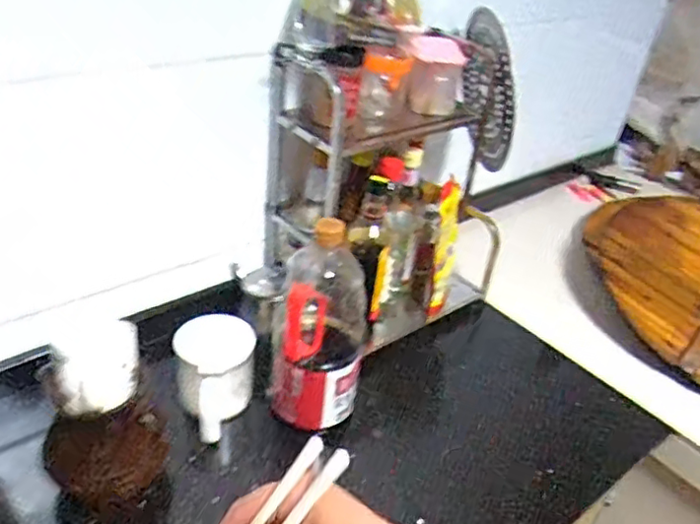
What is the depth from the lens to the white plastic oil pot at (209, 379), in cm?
84.2
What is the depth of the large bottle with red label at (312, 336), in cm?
80.4
